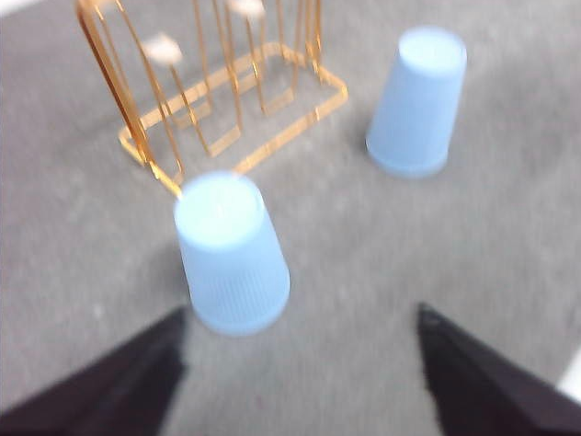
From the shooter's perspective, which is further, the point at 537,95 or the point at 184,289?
the point at 537,95

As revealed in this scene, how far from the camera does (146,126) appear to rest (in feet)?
1.537

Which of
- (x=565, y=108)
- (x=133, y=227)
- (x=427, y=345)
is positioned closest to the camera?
(x=427, y=345)

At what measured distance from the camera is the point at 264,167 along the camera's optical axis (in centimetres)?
42.9

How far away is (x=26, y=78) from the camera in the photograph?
1.719ft

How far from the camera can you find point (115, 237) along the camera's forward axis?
388 millimetres

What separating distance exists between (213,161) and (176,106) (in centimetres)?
9.8

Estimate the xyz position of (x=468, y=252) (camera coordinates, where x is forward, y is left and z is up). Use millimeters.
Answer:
(366, -157, -31)

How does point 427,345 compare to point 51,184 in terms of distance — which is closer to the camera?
point 427,345

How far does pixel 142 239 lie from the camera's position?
385 mm

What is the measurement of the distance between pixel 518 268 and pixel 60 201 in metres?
0.427

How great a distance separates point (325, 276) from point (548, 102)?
33.9 centimetres

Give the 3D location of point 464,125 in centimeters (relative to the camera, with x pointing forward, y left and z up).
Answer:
(45.5, -19.1, 10.1)

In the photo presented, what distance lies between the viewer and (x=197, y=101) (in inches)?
19.24

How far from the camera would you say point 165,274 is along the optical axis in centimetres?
36.5

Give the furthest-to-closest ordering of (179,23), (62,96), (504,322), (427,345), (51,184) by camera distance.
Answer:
(179,23) > (62,96) > (51,184) > (504,322) > (427,345)

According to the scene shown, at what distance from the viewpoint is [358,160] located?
1.416 ft

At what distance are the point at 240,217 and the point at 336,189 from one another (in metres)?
0.170

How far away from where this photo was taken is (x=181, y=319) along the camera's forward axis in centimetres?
11.4

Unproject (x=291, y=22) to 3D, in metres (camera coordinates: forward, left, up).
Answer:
(0.575, -0.002, 0.268)

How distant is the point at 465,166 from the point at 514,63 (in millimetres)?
193

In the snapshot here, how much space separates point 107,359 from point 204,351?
9.67 inches

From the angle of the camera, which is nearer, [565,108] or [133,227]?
[133,227]
